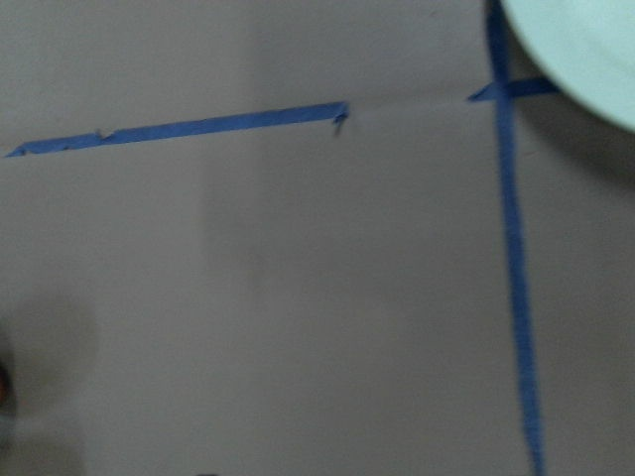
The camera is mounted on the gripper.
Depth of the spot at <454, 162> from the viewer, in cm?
It's about 26.7 cm away.
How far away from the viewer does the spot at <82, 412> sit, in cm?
Estimated at 32.6 cm.
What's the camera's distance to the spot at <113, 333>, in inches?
It's about 12.7 in away.
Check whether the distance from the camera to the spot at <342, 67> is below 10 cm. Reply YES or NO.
NO
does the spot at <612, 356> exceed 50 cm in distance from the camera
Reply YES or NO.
NO
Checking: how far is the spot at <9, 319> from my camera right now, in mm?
Looks like 346 mm.
